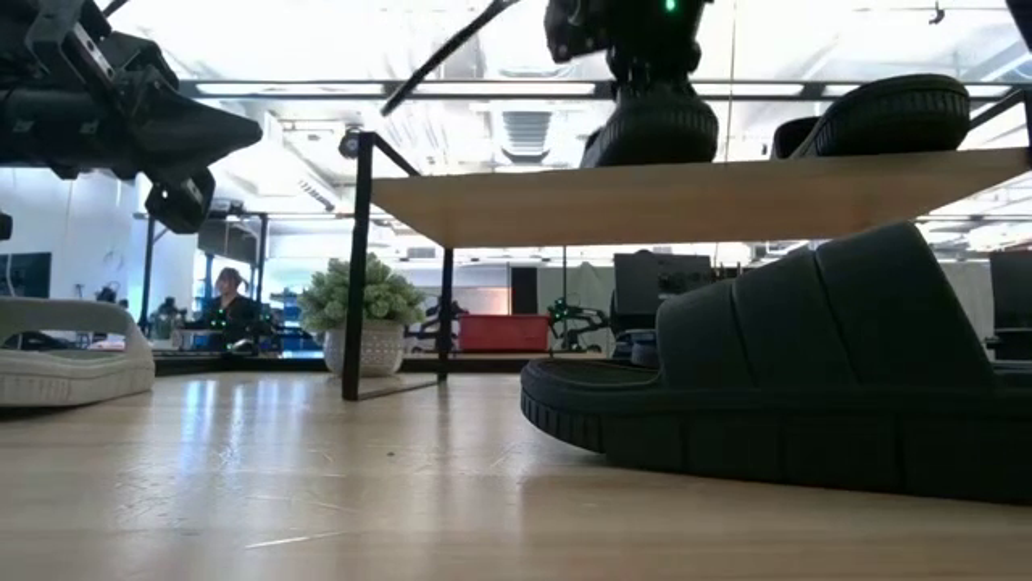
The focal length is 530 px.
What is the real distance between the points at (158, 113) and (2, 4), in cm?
12.7
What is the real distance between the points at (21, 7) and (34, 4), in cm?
1.0
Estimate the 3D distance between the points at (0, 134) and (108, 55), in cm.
9.0
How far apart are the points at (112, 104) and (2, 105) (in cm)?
7.1
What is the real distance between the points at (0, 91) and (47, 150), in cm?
4.8
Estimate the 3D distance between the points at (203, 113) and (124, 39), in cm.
9.4
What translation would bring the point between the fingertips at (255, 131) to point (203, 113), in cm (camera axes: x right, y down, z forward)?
-3.1, -0.9, -1.4
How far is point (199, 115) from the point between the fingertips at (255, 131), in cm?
3.8
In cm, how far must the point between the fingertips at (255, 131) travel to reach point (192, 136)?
4.2
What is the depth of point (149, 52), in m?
0.412
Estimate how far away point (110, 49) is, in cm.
39.6
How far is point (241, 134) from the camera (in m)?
0.392
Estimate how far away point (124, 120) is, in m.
0.350
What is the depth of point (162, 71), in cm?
42.9
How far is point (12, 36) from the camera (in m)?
0.374
